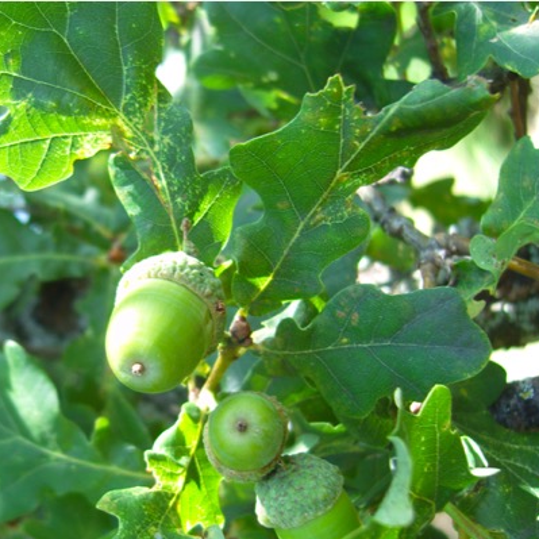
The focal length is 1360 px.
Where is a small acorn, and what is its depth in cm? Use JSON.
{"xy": [164, 322], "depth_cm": 21.2}
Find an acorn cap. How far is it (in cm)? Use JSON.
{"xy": [183, 277], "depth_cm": 22.1}
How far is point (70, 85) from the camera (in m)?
0.24
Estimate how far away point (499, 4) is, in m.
0.26
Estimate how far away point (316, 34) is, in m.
0.28
